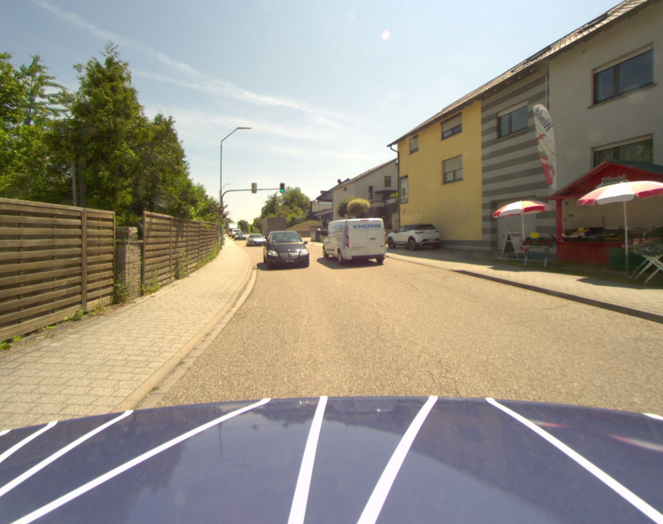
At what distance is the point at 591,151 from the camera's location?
37.3 feet

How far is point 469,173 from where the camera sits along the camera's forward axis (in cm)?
1705

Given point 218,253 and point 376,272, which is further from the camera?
point 218,253

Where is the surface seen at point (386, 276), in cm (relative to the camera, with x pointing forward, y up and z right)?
(1132, -45, 188)

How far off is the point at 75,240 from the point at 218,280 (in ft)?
17.0

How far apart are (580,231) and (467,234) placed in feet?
21.4

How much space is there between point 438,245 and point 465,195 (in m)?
3.17

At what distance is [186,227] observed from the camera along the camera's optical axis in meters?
10.1

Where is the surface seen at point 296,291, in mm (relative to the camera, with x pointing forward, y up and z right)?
(9184, -784, -1010)

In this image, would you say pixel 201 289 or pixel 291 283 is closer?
pixel 201 289

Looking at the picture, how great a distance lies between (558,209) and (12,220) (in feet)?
44.0

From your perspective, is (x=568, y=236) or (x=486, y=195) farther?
(x=486, y=195)

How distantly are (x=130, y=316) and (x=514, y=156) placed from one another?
15666mm

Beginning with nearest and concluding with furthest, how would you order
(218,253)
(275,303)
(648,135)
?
1. (275,303)
2. (648,135)
3. (218,253)

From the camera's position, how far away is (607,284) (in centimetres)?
785

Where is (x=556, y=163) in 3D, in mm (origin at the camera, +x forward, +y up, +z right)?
(12515, 3858, 8712)

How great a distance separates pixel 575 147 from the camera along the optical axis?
11.9 meters

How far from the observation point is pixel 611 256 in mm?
8860

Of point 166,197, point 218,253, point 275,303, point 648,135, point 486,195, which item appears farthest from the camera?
point 218,253

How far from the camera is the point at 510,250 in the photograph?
12787 mm

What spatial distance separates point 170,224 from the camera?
8.79m

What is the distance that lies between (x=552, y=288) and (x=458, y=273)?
3382 millimetres

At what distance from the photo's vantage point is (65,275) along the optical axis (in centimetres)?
510
